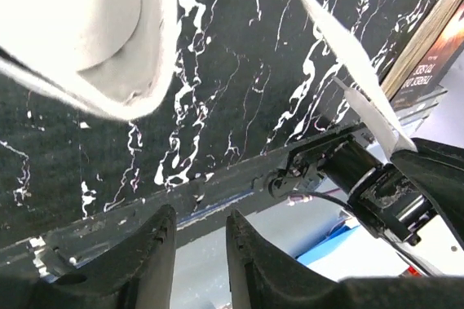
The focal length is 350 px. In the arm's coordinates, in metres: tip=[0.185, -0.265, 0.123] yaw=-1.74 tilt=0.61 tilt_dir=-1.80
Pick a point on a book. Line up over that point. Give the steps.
Book: pixel (436, 40)
Spot straight below the gripper: (95, 76)
Gap right in the image ≈ 0.409 m
Gap up in the image ≈ -0.115 m (as if seen from straight overhead; perspective puts the point's pixel above the landing spot)
Image right, in the arm's axes = (cos(yaw), sin(yaw)) = (cos(-1.74), sin(-1.74)) = (-0.168, -0.986)
Image up, in the arm's axes = (-sin(yaw), cos(yaw)) = (0.986, -0.168)
Move = gap right * image right + gap up * image up = 0.409 * (-0.168, -0.986) + (-0.115) * (0.986, -0.168) = (-0.182, -0.384) m
Target = tip + move = (0.185, -0.265) + (-0.182, -0.384) = (0.003, -0.649) m
Length of the move = sqrt((-0.182)^2 + (-0.384)^2) = 0.425 m
Lined up already (within 0.02 m)? 0.425 >= 0.02, so no
